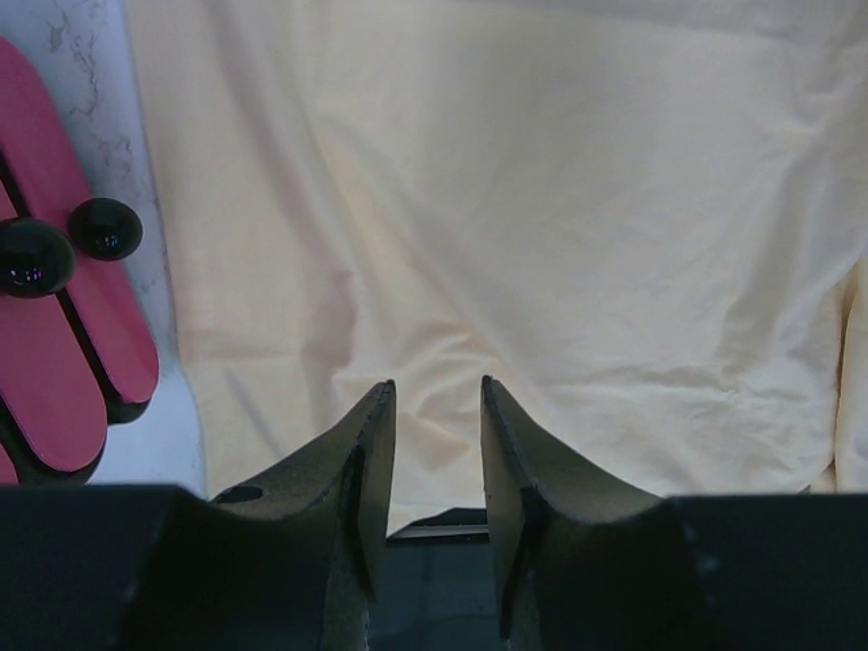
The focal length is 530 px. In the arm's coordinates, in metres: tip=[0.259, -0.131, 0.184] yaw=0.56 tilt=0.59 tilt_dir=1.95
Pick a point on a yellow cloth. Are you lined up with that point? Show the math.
Yellow cloth: pixel (543, 204)
Spot straight below the gripper: (404, 271)
Offset right in the image ≈ 0.082 m
Offset up in the image ≈ 0.038 m
Image right, in the arm's axes = (cos(yaw), sin(yaw)) = (cos(0.56), sin(0.56)) = (0.847, 0.531)
Image up, in the arm's axes = (-sin(yaw), cos(yaw)) = (-0.531, 0.847)
Move = offset right · image right + offset up · image up = 0.082 · (0.847, 0.531) + 0.038 · (-0.531, 0.847) = (0.049, 0.076) m
Target = tip + move = (0.259, -0.131) + (0.049, 0.076) = (0.308, -0.055) m
Distance to move = √(0.049² + 0.076²) = 0.090 m
Lined up (within 0.02 m)? 0.090 ≥ 0.02, so no
